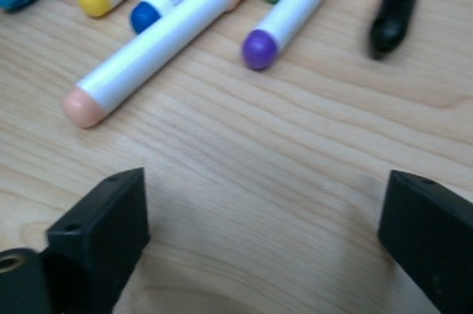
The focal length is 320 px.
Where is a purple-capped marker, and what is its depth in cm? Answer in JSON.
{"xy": [280, 28], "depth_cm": 13.2}
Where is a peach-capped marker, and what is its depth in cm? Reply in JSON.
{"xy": [143, 61], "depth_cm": 12.5}
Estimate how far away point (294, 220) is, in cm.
10.6
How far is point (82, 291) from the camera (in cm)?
6.2
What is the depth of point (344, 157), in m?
0.117
